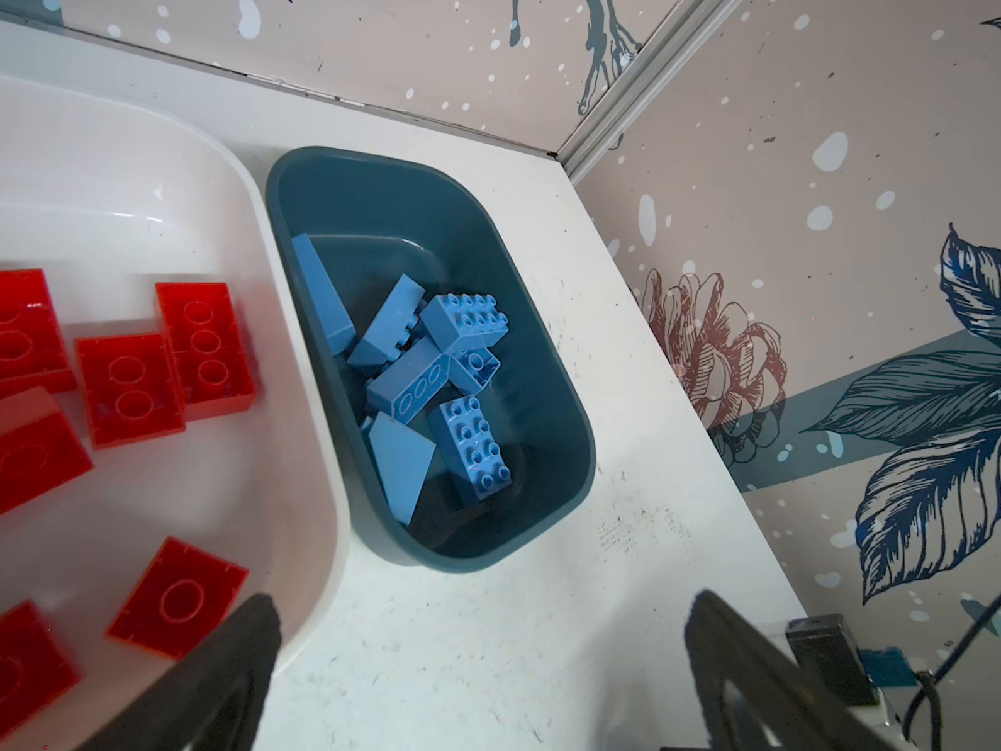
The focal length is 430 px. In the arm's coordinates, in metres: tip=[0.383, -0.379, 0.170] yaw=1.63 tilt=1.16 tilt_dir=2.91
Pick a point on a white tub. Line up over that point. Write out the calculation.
White tub: pixel (73, 184)
Spot straight below the gripper: (294, 651)
Offset right in the image ≈ -0.157 m
Offset up in the image ≈ 0.181 m
Image right, in the arm's axes = (cos(yaw), sin(yaw)) = (cos(1.63), sin(1.63)) = (-0.059, 0.998)
Image up, in the arm's axes = (-sin(yaw), cos(yaw)) = (-0.998, -0.059)
Move = offset right × image right + offset up × image up = -0.157 × (-0.059, 0.998) + 0.181 × (-0.998, -0.059) = (-0.171, -0.167) m
New position = tip + move = (0.383, -0.379) + (-0.171, -0.167) = (0.212, -0.546) m
Distance to move = √((-0.171)² + (-0.167)²) = 0.239 m
Lined up already (within 0.02 m)? 0.239 ≥ 0.02, so no
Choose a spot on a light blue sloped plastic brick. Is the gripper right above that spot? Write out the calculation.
Light blue sloped plastic brick: pixel (413, 379)
Spot straight below the gripper: (294, 651)
Offset right in the image ≈ 0.028 m
Offset up in the image ≈ 0.130 m
Image right, in the arm's axes = (cos(yaw), sin(yaw)) = (cos(1.63), sin(1.63)) = (-0.059, 0.998)
Image up, in the arm's axes = (-sin(yaw), cos(yaw)) = (-0.998, -0.059)
Move = offset right × image right + offset up × image up = 0.028 × (-0.059, 0.998) + 0.130 × (-0.998, -0.059) = (-0.131, 0.020) m
New position = tip + move = (0.383, -0.379) + (-0.131, 0.020) = (0.252, -0.359) m
Distance to move = √((-0.131)² + 0.020²) = 0.133 m
Lined up (within 0.02 m)? 0.133 ≥ 0.02, so no
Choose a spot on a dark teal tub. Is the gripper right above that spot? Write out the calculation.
Dark teal tub: pixel (388, 218)
Spot straight below the gripper: (294, 651)
Offset right in the image ≈ 0.000 m
Offset up in the image ≈ 0.262 m
Image right, in the arm's axes = (cos(yaw), sin(yaw)) = (cos(1.63), sin(1.63)) = (-0.059, 0.998)
Image up, in the arm's axes = (-sin(yaw), cos(yaw)) = (-0.998, -0.059)
Move = offset right × image right + offset up × image up = 0.000 × (-0.059, 0.998) + 0.262 × (-0.998, -0.059) = (-0.261, -0.015) m
New position = tip + move = (0.383, -0.379) + (-0.261, -0.015) = (0.122, -0.394) m
Distance to move = √((-0.261)² + (-0.015)²) = 0.261 m
Lined up (within 0.02 m)? 0.261 ≥ 0.02, so no
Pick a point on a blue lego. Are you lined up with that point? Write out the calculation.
Blue lego: pixel (459, 426)
Spot straight below the gripper: (294, 651)
Offset right in the image ≈ 0.070 m
Offset up in the image ≈ 0.118 m
Image right, in the arm's axes = (cos(yaw), sin(yaw)) = (cos(1.63), sin(1.63)) = (-0.059, 0.998)
Image up, in the arm's axes = (-sin(yaw), cos(yaw)) = (-0.998, -0.059)
Move = offset right × image right + offset up × image up = 0.070 × (-0.059, 0.998) + 0.118 × (-0.998, -0.059) = (-0.122, 0.063) m
New position = tip + move = (0.383, -0.379) + (-0.122, 0.063) = (0.261, -0.316) m
Distance to move = √((-0.122)² + 0.063²) = 0.137 m
Lined up (within 0.02 m)? 0.137 ≥ 0.02, so no
